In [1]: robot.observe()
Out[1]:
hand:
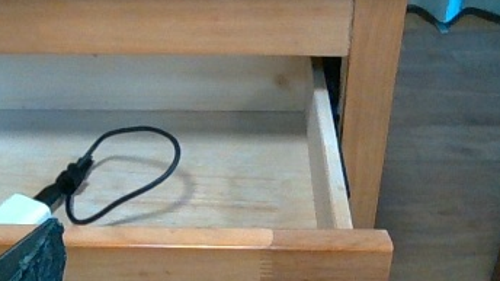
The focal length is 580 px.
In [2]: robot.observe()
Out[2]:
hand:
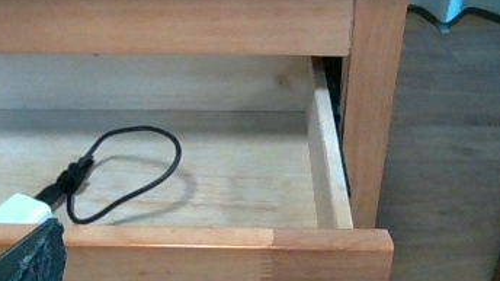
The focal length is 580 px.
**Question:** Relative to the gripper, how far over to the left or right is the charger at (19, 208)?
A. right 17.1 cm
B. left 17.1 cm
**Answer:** B.

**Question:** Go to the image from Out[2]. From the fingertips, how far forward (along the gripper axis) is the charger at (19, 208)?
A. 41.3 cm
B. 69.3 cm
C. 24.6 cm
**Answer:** C.

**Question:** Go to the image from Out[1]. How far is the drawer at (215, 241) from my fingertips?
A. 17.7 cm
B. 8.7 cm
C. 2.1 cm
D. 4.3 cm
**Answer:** A.

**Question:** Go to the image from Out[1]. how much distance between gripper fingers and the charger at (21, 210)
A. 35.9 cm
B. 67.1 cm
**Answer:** A.

